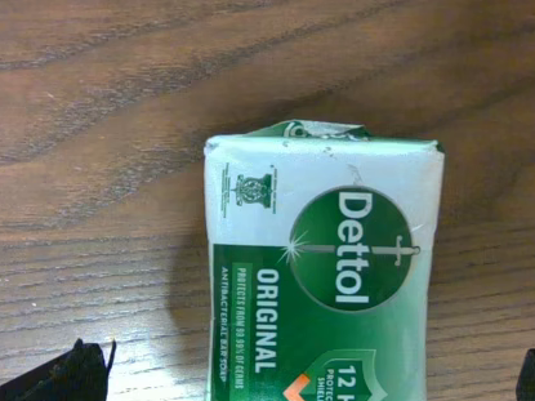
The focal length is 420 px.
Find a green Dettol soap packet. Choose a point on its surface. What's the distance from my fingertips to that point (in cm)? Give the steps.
Where the fingertips would meet: pixel (309, 381), depth ≈ 9.5 cm
Green Dettol soap packet: pixel (324, 191), depth ≈ 9.1 cm
Ahead = object depth − fingertip depth = 9.1 − 9.5 = -0.4 cm
Right of the fingertips ≈ 0.3 cm
Down from the fingertips ≈ -4.3 cm
Total distance = √(ahead² + right² + down²) = √((-0.4)² + 0.3² + (-4.3)²) = 4.3 cm
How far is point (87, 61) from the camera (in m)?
0.116
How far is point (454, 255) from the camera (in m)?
0.123
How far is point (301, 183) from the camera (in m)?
0.091
